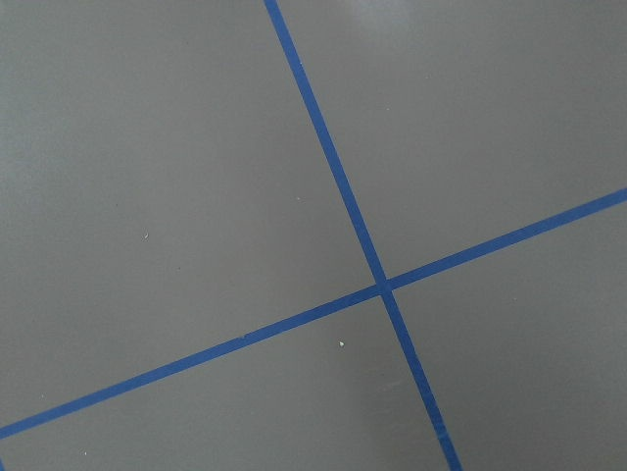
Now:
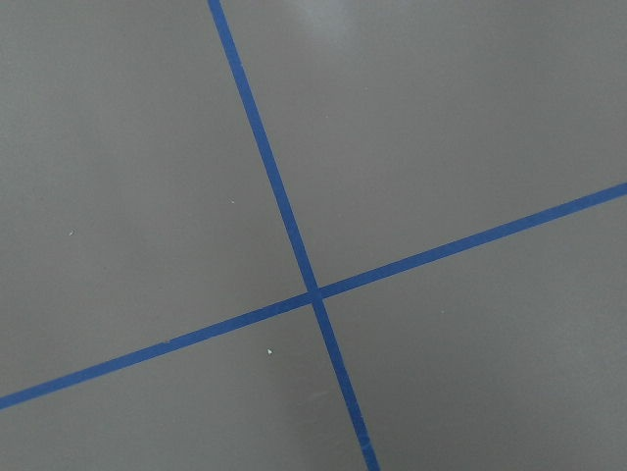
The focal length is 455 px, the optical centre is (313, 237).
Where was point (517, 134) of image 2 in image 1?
[586, 113]
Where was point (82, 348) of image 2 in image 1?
[163, 346]
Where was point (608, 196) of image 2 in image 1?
out of view
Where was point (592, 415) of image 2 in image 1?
out of view
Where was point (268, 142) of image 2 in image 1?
[331, 138]
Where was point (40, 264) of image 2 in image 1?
[120, 267]
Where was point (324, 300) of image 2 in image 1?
[393, 291]
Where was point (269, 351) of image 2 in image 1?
[341, 343]
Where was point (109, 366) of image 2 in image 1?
[188, 362]
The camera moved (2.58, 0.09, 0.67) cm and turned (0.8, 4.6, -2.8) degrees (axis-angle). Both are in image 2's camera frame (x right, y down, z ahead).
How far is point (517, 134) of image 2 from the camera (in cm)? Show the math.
In image 1: (586, 113)
Lens distortion: small
Without the rotation = (586, 113) rotated by (-0.8, -4.6, 2.8) degrees = (543, 137)
Disparity in x = 543 - 517 = 26 px
Pixels from centre = 543 - 313 = 230 px
Depth = (focal length * move right - pixels from centre * move ahead) / disparity = (455 * 2.58 - 230 * 0.67) / 26 = (1173.9 - 154.1) / 26 = 1019.8 / 26 = 39.2 cm
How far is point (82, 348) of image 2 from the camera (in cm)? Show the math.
In image 1: (163, 346)
Lens distortion: small
Without the rotation = (163, 346) rotated by (-0.8, -4.6, 2.8) degrees = (115, 348)
Disparity in x = 115 - 82 = 33 px
Pixels from centre = 115 - 313 = -198 px
Depth = (focal length * move right - pixels from centre * move ahead) / disparity = (455 * 2.58 - (-198) * 0.67) / 33 = (1173.9 - (-132.66)) / 33 = 1306.56 / 33 = 39.6 cm
